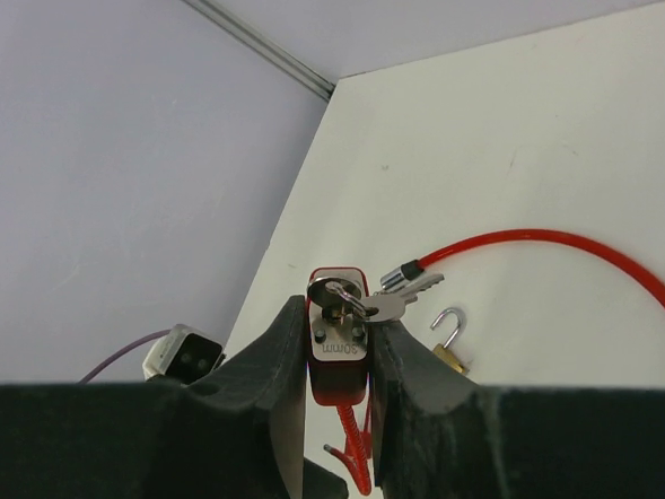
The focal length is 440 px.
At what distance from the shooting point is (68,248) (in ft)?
2.664

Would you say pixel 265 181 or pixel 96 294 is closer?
pixel 96 294

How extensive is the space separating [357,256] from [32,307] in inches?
23.36

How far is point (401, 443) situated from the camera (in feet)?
0.245

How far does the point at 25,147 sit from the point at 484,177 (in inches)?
29.24

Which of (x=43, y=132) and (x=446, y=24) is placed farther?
(x=43, y=132)

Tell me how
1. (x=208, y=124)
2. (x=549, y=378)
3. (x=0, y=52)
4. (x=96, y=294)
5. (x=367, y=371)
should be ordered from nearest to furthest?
1. (x=367, y=371)
2. (x=549, y=378)
3. (x=0, y=52)
4. (x=96, y=294)
5. (x=208, y=124)

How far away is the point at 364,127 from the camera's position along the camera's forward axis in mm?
820

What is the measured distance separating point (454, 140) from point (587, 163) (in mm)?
204

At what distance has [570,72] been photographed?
512 mm

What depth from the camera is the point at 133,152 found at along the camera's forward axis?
0.841 meters

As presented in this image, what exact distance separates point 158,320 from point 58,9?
58.3 cm

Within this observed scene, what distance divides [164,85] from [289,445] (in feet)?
2.917

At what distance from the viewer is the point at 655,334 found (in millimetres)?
358

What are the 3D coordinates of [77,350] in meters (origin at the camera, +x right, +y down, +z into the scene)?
(-0.488, 0.193, 0.848)

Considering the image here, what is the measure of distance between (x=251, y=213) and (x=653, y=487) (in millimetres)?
984

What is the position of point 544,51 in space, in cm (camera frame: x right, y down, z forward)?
(27.1, -25.3, 55.4)

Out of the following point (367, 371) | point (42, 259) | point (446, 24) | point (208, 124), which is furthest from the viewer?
point (208, 124)

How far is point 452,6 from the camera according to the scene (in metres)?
0.598

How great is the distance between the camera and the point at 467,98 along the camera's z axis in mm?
632

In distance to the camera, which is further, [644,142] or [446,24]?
[446,24]

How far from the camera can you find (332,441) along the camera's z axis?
1.962 ft

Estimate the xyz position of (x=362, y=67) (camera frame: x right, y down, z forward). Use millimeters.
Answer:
(60, -358, 866)
